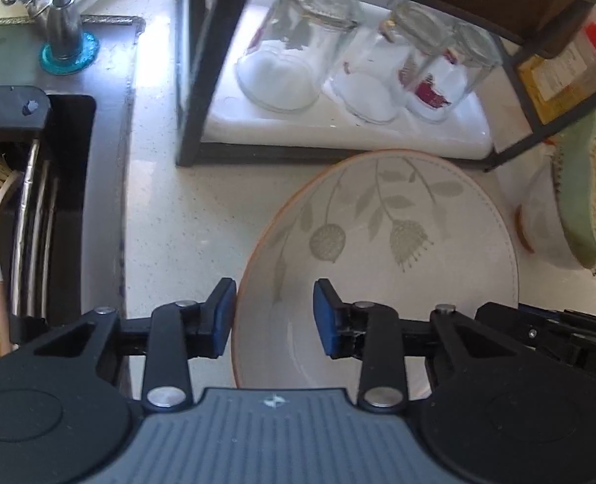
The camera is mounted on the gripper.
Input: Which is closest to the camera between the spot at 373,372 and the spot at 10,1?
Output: spot at 373,372
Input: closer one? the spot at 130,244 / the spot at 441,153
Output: spot at 130,244
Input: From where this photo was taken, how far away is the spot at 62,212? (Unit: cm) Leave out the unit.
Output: 22.6
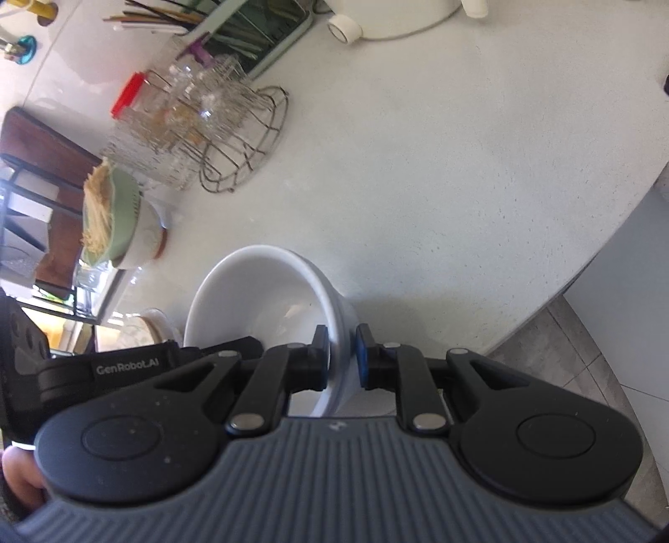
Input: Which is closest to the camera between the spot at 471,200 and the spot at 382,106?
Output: spot at 471,200
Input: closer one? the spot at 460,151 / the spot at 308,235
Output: spot at 460,151
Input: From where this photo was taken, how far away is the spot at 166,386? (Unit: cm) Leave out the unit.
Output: 6.7
